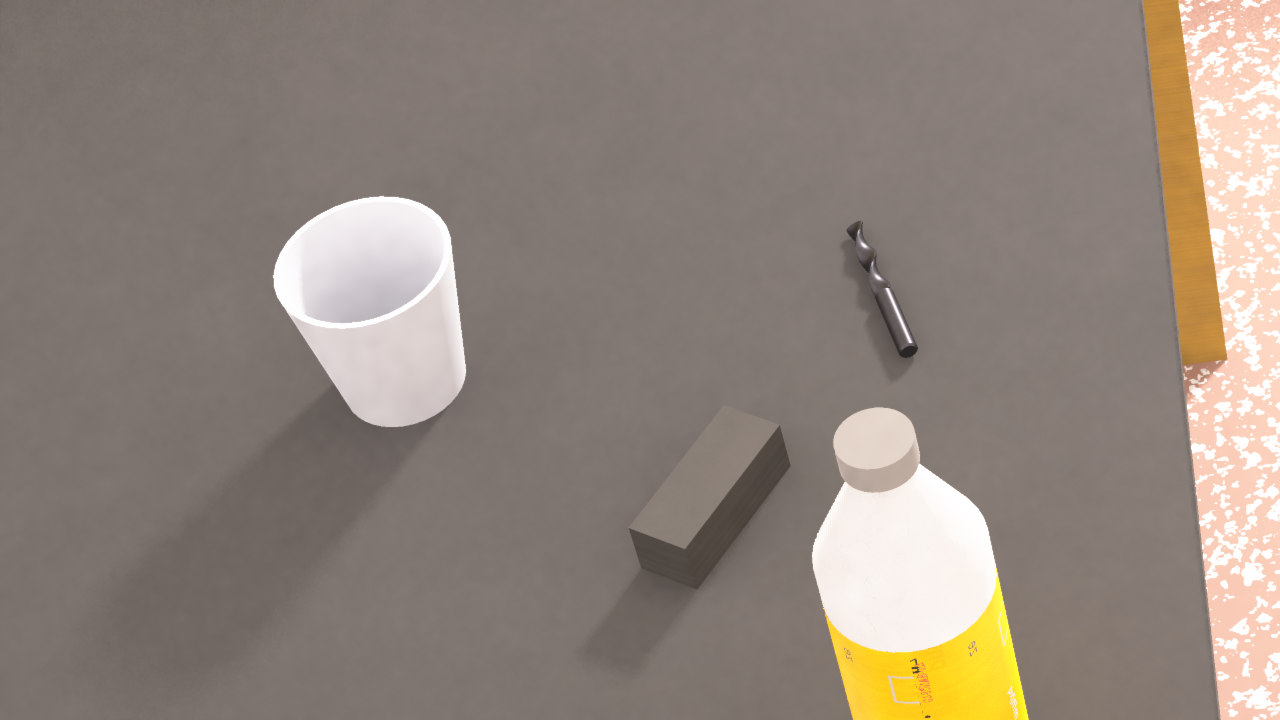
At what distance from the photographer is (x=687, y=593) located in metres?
1.63

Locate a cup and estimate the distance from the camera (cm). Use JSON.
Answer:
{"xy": [372, 281], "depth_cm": 175.2}

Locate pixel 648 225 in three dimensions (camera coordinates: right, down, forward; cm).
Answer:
(0.4, -6.3, 179.4)

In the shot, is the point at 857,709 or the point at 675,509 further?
the point at 675,509

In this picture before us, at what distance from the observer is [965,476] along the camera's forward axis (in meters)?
1.65

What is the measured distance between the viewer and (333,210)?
172.8 cm

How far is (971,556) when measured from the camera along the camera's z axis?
142.0 centimetres

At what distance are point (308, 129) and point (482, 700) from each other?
15.26 inches

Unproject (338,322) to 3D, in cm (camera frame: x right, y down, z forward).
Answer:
(-13.8, -1.7, 175.1)

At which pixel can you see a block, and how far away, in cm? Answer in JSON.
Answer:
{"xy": [710, 497], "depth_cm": 163.3}

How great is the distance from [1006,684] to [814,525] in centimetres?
19.4

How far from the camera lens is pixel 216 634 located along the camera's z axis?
5.490 ft

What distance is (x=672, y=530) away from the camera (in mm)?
1624

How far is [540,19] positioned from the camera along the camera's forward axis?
1.91m

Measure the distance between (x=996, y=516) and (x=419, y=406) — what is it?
0.898 feet

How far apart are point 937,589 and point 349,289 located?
43.1 cm

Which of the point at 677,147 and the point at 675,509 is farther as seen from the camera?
the point at 677,147

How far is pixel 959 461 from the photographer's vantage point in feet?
5.43
